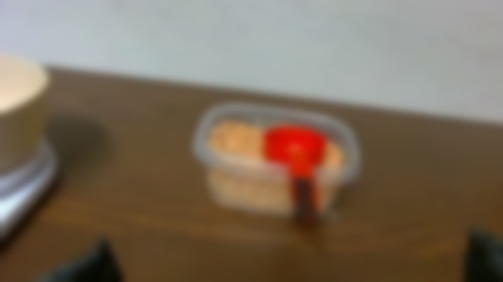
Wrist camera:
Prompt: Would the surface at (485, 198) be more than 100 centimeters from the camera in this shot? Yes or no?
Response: no

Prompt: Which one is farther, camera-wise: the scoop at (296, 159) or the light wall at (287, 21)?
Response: light wall

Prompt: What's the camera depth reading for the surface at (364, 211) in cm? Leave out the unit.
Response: 36.8

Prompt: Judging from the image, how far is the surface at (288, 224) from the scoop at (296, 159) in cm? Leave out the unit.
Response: 7.4

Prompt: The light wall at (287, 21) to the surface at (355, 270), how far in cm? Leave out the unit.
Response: 40.2

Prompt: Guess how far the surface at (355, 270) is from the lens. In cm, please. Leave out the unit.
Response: 29.8

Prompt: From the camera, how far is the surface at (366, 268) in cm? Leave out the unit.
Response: 30.1

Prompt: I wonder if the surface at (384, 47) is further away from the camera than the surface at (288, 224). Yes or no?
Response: yes

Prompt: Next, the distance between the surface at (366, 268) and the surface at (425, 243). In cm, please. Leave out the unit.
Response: 7.9

